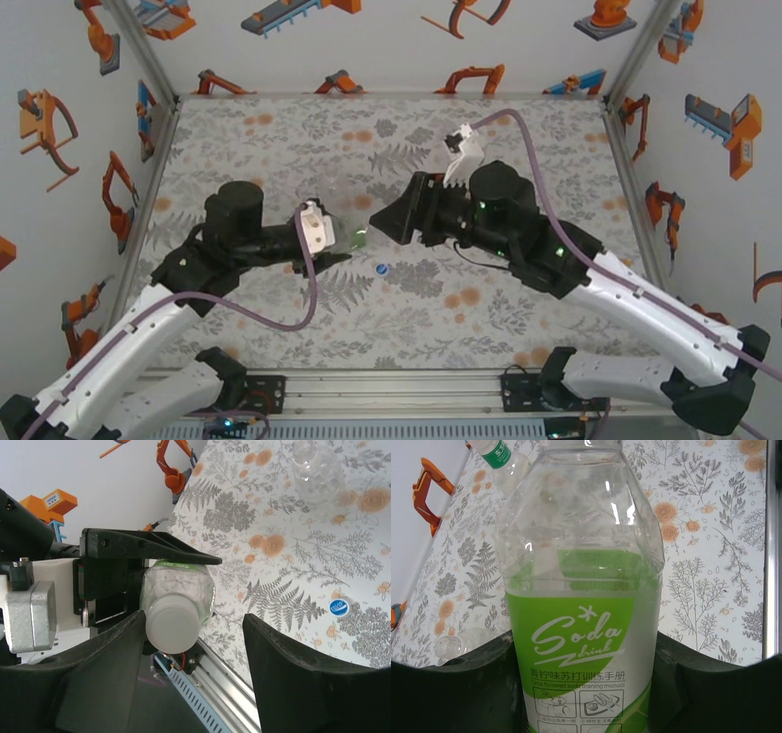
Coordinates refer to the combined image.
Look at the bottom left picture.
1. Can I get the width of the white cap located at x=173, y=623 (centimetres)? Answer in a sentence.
Edge to edge, the white cap located at x=173, y=623 spans 3.2 cm.
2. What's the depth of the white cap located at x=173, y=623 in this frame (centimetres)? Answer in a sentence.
Relative to the camera, the white cap located at x=173, y=623 sits at a depth of 14.0 cm.
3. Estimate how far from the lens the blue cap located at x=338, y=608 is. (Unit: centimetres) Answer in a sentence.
Relative to the camera, the blue cap located at x=338, y=608 sits at a depth of 36.6 cm.
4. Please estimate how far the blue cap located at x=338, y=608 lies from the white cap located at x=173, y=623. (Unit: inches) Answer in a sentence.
From the blue cap located at x=338, y=608 to the white cap located at x=173, y=623 it is 12.8 in.
